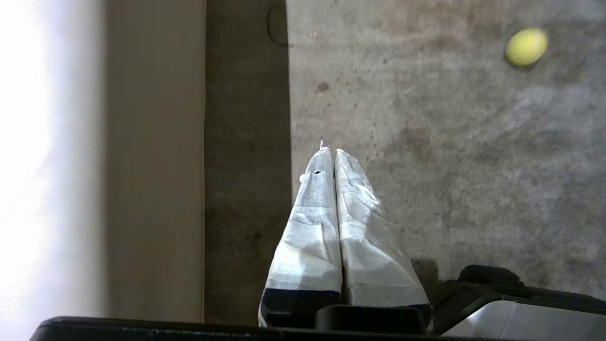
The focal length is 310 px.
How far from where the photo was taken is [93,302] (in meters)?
0.193

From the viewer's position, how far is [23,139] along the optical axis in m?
0.183

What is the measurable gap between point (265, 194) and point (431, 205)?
334 mm

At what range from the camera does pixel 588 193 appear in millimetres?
613

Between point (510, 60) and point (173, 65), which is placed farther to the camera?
point (510, 60)

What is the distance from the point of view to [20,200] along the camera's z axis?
0.181 metres

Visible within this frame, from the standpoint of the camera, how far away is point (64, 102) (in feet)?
0.623

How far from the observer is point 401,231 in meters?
0.609

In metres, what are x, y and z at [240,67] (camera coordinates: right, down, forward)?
(-0.130, -0.226, 0.630)

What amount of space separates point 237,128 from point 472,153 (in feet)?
1.574

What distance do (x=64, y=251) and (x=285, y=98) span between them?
1.636 feet

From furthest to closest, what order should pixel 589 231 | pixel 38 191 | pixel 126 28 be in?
pixel 589 231 > pixel 126 28 > pixel 38 191

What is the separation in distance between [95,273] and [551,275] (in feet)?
2.490

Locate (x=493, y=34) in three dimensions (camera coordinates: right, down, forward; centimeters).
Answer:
(39.8, -30.0, 63.4)

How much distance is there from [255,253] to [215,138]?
24.5cm

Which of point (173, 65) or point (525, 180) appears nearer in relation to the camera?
point (173, 65)

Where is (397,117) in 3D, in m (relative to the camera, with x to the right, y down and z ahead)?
(0.191, -0.122, 0.624)

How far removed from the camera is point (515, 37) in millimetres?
592

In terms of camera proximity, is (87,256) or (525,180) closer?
(87,256)

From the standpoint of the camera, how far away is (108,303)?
0.202 metres

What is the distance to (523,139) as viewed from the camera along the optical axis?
0.620 m

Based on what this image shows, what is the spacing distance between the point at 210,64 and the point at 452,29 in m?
0.511

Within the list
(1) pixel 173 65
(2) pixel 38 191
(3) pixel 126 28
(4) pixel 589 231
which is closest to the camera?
(2) pixel 38 191
